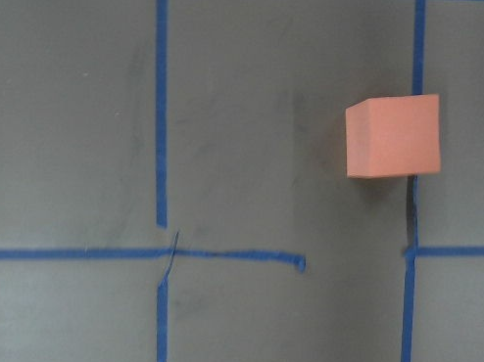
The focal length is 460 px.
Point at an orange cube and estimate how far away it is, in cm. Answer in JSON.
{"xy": [393, 132], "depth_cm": 36.4}
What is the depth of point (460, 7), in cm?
41.6
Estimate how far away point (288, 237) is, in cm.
42.9
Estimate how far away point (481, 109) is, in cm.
42.7
